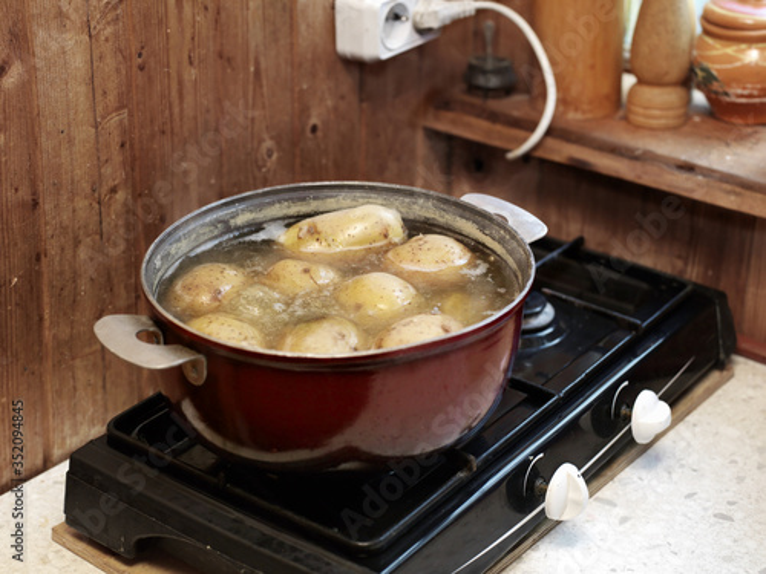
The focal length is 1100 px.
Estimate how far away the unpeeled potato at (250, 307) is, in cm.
109.1
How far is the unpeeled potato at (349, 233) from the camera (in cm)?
120.2
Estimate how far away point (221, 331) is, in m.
1.02
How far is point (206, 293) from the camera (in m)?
1.10
